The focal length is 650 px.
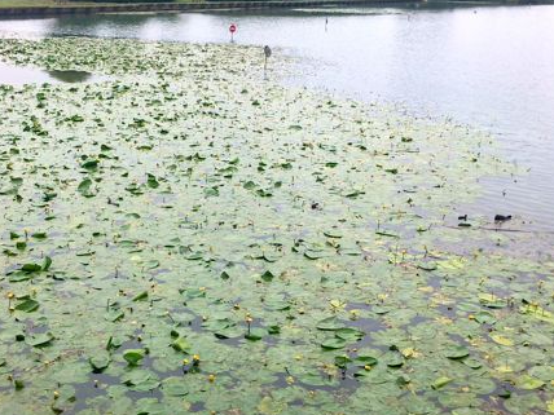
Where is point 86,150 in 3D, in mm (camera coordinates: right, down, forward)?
(-4236, -1265, 14177)

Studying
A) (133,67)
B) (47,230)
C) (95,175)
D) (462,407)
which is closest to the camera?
(462,407)

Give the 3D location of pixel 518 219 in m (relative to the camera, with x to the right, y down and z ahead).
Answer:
(4.23, 0.20, 11.65)

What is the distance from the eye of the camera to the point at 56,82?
24031mm

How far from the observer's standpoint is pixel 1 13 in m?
60.6

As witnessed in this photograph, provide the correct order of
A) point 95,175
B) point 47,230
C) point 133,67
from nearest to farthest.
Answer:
point 47,230
point 95,175
point 133,67

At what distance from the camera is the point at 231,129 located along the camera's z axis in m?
17.0

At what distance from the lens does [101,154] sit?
13.7 meters

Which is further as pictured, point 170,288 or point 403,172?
point 403,172

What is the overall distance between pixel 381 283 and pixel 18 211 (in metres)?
5.95

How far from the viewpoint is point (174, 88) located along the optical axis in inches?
916

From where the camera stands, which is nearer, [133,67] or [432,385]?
[432,385]

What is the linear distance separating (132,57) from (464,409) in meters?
29.2

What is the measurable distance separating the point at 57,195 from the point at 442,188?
7293mm

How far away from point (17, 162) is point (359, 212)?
707cm

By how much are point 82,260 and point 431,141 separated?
36.0 ft

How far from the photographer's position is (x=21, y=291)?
7.78 meters

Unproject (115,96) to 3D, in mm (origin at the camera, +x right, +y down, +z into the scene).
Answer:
(-5282, -3651, 20984)

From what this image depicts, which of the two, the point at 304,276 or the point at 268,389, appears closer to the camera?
the point at 268,389

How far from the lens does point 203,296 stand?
790cm

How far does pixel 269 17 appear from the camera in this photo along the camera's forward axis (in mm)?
74835

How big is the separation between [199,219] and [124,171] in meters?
3.07

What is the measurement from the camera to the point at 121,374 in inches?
248
